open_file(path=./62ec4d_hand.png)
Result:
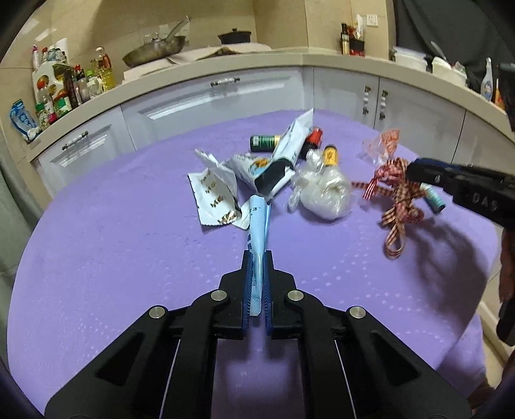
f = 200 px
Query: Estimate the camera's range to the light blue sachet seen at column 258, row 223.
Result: 140 millimeters.
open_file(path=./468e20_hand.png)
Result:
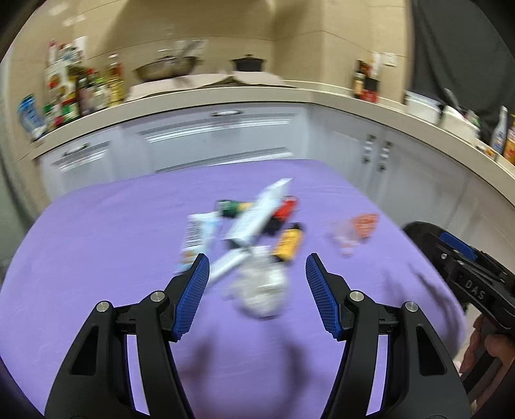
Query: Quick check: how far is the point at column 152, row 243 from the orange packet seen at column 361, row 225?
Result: 285 millimeters.
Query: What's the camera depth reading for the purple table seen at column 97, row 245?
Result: 231 millimeters.
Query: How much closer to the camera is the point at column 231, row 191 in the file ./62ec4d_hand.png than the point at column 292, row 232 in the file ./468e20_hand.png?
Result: 57 millimeters.
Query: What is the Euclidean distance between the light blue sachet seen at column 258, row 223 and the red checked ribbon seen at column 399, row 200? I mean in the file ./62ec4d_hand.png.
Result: 136 millimeters.
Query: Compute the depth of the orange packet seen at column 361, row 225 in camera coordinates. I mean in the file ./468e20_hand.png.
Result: 239 millimeters.
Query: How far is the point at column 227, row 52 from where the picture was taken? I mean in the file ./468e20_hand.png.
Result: 971 millimeters.
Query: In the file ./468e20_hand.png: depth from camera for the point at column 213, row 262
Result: 229 millimeters.
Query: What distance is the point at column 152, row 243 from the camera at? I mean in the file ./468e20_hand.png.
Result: 249 millimeters.
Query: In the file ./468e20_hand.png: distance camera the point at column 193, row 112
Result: 630 millimeters.
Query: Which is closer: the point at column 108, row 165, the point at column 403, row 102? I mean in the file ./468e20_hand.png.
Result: The point at column 108, row 165.
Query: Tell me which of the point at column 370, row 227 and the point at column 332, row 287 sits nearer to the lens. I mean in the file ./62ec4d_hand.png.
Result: The point at column 332, row 287.
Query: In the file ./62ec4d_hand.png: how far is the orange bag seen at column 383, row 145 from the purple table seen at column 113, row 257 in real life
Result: 363 millimeters.
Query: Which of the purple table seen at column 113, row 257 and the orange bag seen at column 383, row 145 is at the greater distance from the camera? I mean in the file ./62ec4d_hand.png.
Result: The orange bag.
